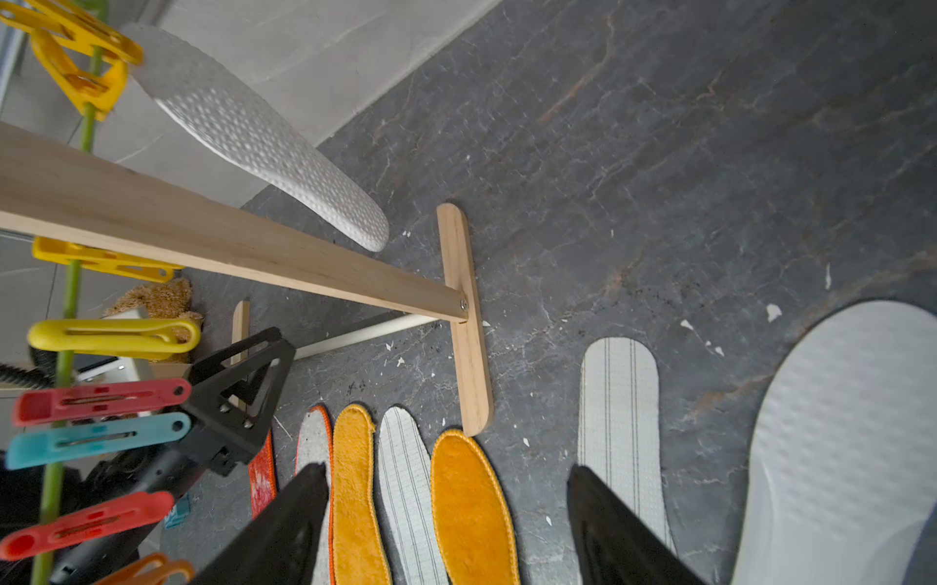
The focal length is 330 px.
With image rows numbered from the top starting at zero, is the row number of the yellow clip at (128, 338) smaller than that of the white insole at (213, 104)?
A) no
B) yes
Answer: A
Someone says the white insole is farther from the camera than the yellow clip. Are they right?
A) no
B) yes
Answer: B
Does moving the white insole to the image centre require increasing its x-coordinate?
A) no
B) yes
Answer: B
